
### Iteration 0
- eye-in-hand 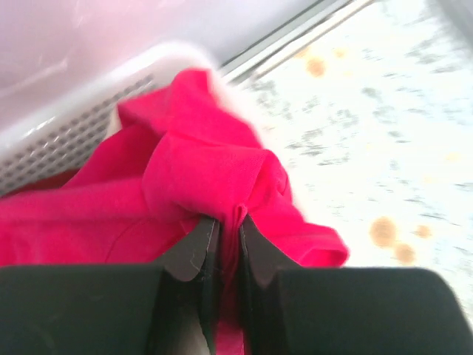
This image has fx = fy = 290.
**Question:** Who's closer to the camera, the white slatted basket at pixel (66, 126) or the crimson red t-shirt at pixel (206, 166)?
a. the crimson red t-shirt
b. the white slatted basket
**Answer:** a

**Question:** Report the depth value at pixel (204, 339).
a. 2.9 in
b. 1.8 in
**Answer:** a

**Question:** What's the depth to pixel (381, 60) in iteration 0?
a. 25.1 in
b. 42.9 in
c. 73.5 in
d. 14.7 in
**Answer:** d

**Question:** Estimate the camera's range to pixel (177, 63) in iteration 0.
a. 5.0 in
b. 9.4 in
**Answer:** b


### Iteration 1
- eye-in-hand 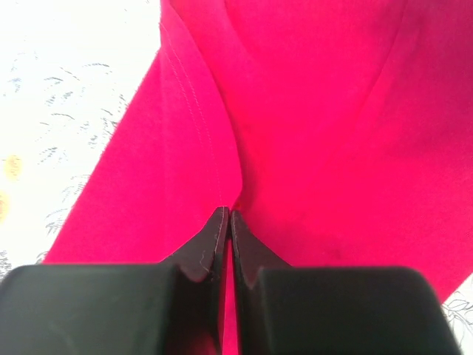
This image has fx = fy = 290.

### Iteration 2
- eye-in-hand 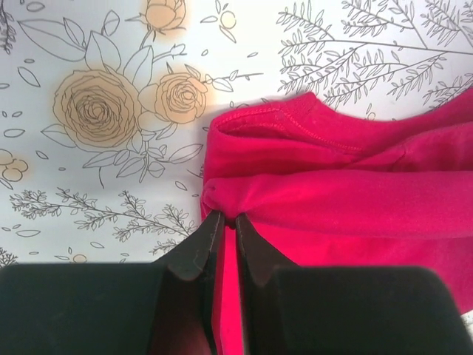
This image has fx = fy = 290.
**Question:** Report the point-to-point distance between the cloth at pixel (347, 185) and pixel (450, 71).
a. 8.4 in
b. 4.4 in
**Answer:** b

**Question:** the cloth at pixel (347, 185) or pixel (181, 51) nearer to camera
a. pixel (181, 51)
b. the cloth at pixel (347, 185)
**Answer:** a

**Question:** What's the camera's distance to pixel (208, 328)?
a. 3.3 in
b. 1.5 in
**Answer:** a

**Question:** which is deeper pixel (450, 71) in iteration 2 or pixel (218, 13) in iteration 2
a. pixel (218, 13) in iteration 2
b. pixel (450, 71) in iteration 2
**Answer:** b

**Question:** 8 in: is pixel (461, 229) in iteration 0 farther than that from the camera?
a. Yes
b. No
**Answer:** a

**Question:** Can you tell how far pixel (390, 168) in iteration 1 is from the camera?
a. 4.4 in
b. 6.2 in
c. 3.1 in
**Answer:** b

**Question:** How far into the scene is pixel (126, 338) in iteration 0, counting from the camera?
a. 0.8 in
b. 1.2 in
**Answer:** b

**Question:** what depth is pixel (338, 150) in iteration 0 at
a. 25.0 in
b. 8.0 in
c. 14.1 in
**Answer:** c

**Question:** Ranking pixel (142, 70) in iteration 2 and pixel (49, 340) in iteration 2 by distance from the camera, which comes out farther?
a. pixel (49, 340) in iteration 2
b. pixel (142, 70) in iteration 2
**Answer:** b

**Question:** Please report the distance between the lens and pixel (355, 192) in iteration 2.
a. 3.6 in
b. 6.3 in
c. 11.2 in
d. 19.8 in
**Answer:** b

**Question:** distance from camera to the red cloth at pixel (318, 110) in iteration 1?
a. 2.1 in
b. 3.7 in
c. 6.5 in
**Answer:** c

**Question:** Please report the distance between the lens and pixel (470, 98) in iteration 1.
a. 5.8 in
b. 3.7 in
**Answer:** a

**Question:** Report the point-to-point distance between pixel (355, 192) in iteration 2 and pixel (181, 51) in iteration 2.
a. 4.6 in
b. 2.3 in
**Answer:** a

